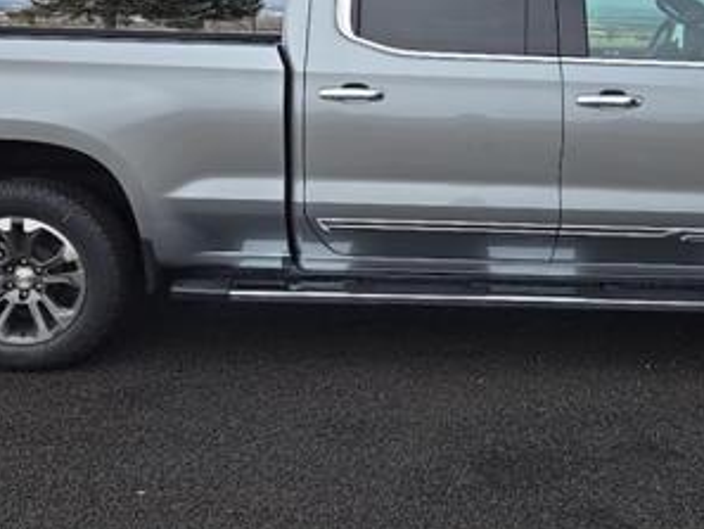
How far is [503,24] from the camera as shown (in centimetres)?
370

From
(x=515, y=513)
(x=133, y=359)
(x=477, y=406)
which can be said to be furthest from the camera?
(x=133, y=359)

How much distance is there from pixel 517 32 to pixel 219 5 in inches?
1226

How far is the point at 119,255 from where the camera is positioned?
399 centimetres

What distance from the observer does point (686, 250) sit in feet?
12.1

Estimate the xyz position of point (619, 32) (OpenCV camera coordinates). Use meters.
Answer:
(1.14, -0.99, 3.64)

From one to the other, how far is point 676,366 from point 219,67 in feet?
7.75

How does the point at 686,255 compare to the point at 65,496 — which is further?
the point at 686,255

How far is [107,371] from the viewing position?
4077mm

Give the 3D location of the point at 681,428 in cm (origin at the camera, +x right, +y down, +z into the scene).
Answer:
(124, 61, 332)

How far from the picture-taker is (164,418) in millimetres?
3586

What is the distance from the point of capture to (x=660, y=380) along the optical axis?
3746 millimetres

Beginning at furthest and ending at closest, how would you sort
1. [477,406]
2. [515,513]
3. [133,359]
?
[133,359]
[477,406]
[515,513]

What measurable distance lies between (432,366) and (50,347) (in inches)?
64.5

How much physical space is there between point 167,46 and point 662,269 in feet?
7.56

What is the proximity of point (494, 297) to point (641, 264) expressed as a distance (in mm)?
661

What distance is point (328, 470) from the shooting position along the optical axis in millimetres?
3135

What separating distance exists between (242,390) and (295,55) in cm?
140

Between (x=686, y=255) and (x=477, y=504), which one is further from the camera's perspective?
(x=686, y=255)

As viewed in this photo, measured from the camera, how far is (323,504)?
2.93m

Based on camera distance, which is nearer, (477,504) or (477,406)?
(477,504)

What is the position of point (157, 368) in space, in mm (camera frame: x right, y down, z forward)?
(-833, 443, 4077)

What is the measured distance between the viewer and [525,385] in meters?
3.74
